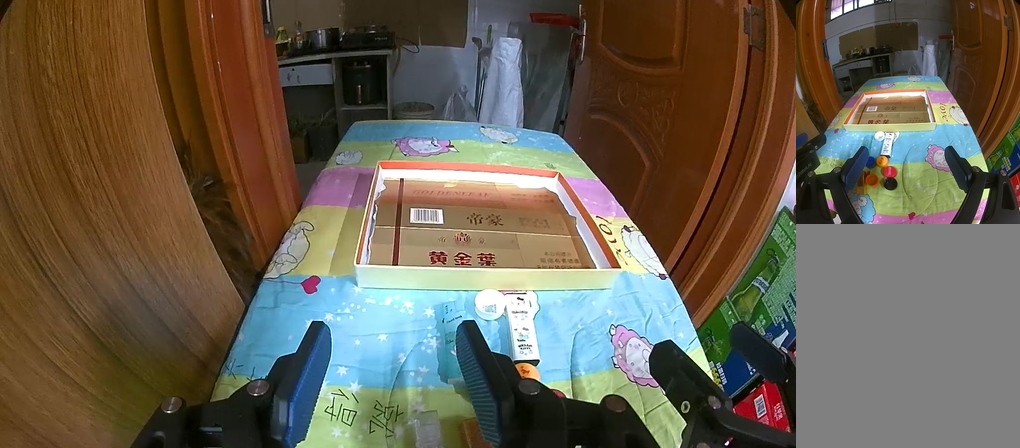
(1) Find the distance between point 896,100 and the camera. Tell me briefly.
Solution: It's roughly 1.5 feet from the lens.
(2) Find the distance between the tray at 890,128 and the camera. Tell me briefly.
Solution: It's roughly 1.0 feet from the lens.
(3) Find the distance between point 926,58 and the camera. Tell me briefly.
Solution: It's roughly 4.8 feet from the lens.
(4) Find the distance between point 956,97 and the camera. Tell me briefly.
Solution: It's roughly 3.5 feet from the lens.
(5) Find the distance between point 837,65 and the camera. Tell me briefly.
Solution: It's roughly 5.2 feet from the lens.
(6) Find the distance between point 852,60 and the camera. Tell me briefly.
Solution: It's roughly 5.2 feet from the lens.
